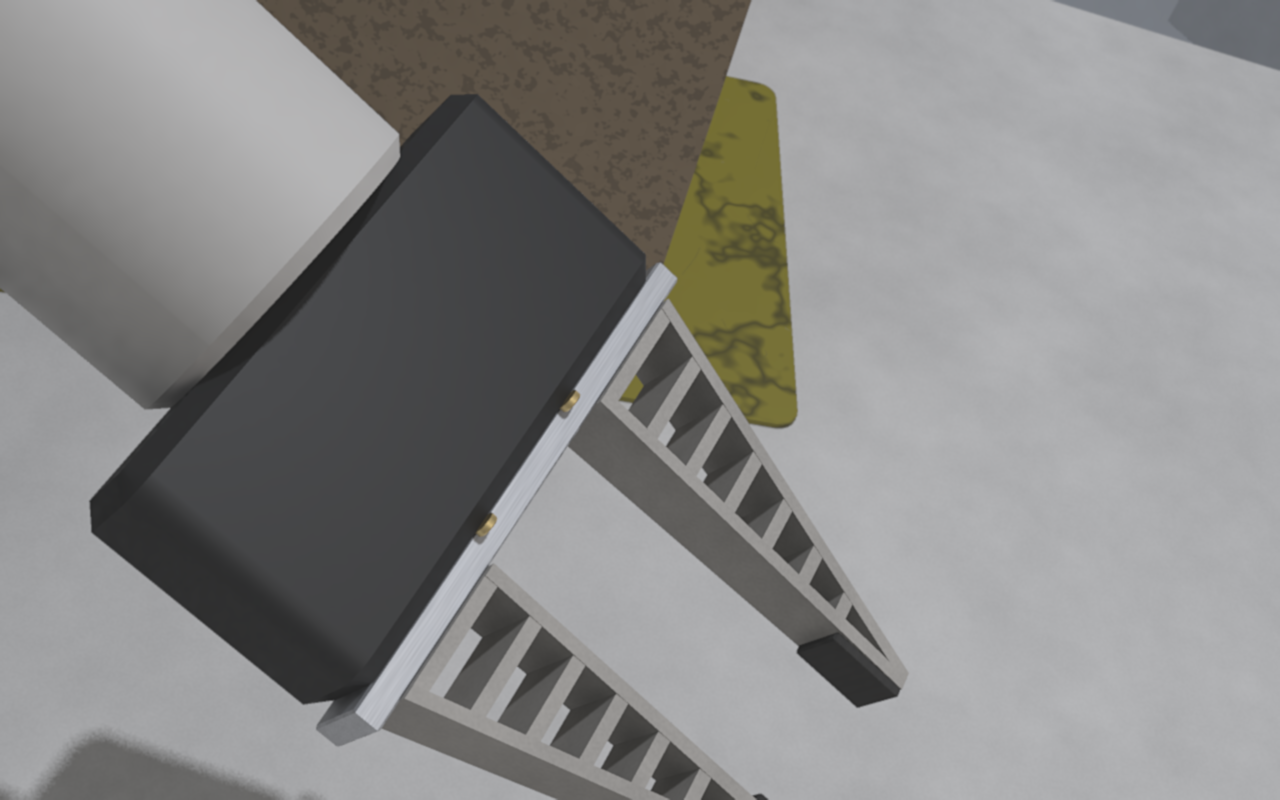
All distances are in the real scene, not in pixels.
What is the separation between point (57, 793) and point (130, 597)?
0.217 ft

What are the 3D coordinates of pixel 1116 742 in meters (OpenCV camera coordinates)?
(0.154, 0.111, 0.546)

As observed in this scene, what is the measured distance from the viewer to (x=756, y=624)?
544 mm

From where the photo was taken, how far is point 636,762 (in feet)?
1.053

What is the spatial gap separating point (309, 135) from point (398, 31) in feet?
0.761

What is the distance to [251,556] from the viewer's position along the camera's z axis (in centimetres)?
28.3

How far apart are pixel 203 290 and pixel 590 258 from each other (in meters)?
0.089

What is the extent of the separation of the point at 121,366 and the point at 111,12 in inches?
2.40

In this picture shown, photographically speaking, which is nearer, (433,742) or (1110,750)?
(433,742)

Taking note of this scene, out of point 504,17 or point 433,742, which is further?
point 504,17

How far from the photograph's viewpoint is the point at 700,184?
27.12 inches

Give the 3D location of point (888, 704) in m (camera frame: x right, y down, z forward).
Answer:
(0.079, 0.096, 0.535)

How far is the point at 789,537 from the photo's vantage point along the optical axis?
1.198 ft

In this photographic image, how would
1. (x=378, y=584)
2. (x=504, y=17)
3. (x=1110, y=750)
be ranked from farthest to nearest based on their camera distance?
1. (x=1110, y=750)
2. (x=504, y=17)
3. (x=378, y=584)

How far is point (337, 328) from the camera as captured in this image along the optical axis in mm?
307

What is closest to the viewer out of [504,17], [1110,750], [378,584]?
[378,584]

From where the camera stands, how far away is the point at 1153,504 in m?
0.627

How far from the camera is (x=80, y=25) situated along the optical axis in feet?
0.902

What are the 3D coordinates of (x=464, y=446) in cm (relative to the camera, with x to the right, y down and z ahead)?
(-3.3, 0.9, 31.4)

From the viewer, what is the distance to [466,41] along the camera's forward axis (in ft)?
1.680

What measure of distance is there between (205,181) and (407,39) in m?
0.245

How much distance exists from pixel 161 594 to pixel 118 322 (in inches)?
8.97

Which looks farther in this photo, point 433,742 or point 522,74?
point 522,74
